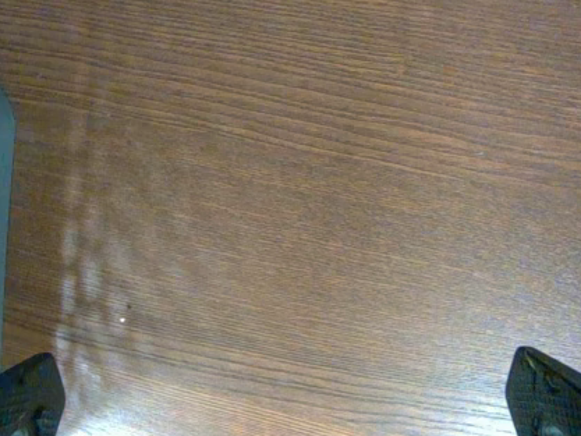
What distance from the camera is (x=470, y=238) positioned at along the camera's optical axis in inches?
10.55

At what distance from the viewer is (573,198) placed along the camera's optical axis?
25.5cm

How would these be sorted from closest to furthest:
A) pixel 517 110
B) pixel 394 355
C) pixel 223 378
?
pixel 517 110, pixel 394 355, pixel 223 378

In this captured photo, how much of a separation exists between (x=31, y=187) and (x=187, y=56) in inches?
5.61

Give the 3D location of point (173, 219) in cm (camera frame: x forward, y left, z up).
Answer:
(29.6, 7.6, -0.1)

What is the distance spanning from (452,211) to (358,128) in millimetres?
73

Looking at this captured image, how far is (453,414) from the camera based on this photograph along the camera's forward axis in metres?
0.289

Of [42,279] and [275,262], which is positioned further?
[42,279]

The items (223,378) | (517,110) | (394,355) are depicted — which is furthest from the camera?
(223,378)

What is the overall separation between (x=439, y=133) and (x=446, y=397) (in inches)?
6.55

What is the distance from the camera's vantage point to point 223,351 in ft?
1.008

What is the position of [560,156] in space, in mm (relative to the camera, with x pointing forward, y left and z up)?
(252, -151, 34)

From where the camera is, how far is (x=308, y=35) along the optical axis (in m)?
0.262

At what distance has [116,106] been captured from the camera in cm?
28.8

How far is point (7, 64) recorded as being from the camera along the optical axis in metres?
0.295

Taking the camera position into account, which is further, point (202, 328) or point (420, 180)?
point (202, 328)

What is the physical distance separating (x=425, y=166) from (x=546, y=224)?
0.252 feet

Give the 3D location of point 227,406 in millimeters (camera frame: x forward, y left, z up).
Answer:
(315, 44, -131)

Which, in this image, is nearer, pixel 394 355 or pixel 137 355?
pixel 394 355

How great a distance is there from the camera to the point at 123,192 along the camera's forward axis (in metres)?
0.298

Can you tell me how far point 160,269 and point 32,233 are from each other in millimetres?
97

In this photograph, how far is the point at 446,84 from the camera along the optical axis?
0.255 m

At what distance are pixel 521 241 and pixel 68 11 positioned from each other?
1.020ft
